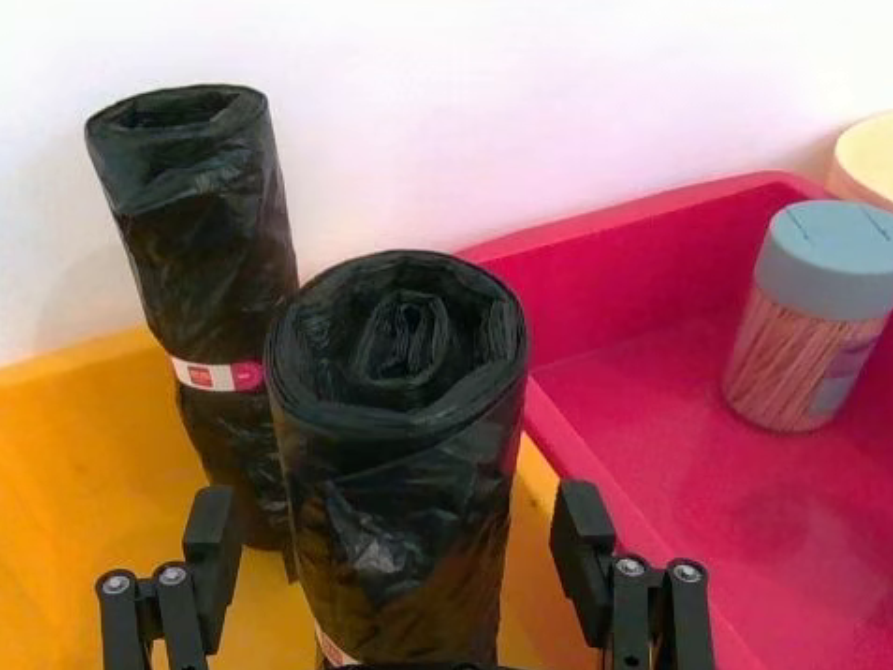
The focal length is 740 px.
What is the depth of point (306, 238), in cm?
28.8
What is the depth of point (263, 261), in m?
0.21
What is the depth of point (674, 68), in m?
0.29
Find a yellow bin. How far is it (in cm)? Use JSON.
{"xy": [21, 551], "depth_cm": 26.4}
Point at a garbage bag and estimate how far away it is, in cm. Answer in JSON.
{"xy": [401, 455], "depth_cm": 10.2}
